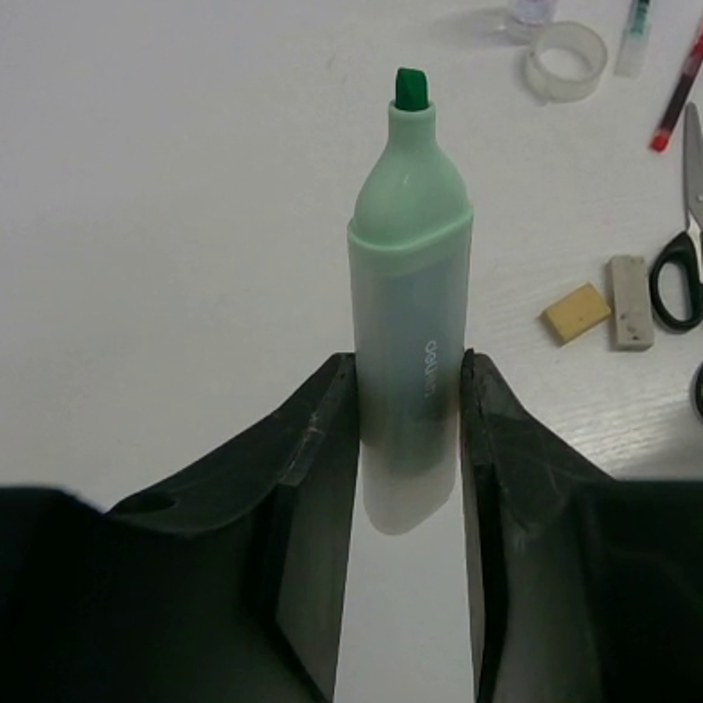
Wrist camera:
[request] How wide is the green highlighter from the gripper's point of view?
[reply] 2.0 cm
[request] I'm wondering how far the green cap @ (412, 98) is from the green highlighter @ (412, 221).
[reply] 1.9 cm
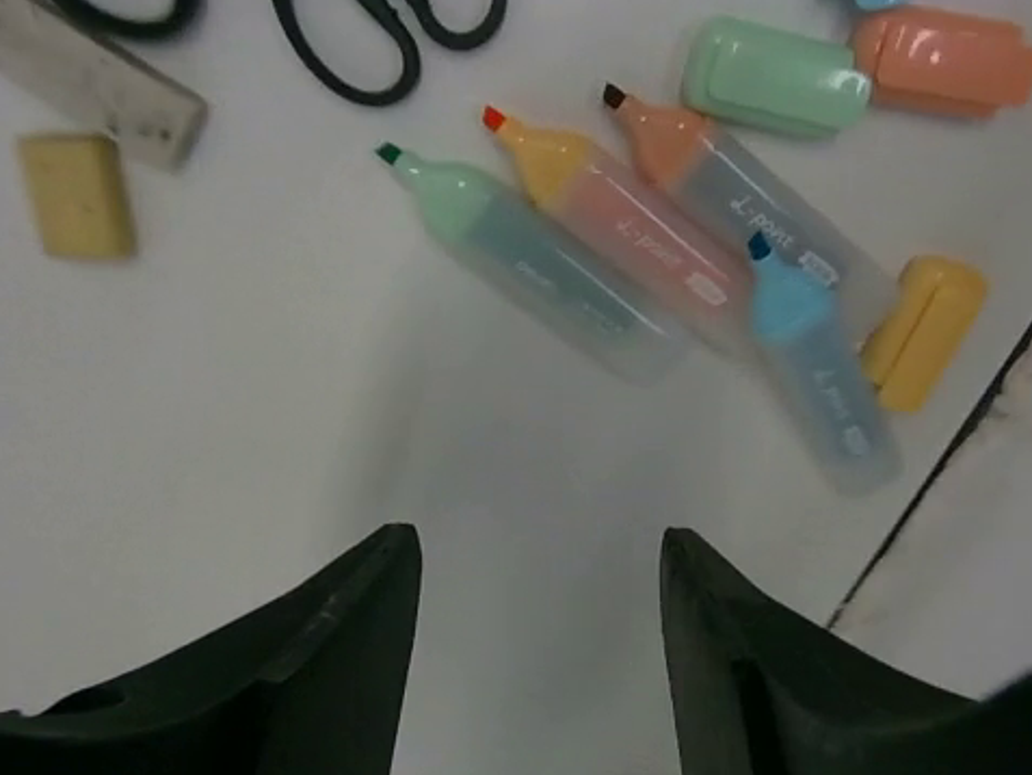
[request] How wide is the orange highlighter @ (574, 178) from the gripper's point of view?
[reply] 2.4 cm
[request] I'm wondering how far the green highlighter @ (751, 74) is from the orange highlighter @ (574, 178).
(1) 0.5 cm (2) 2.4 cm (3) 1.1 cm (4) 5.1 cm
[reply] (4) 5.1 cm
